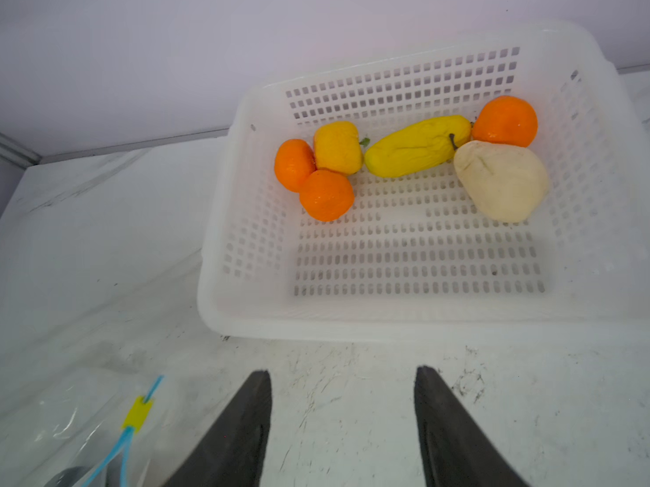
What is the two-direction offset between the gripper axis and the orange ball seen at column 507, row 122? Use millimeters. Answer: 174 mm right; 29 mm up
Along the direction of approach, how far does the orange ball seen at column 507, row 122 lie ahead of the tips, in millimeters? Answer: 243 mm
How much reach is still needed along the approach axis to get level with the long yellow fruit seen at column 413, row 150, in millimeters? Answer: 255 mm
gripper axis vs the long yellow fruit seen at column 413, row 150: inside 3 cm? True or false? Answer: false
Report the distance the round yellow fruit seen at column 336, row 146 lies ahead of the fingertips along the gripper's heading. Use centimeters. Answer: 26.6 cm
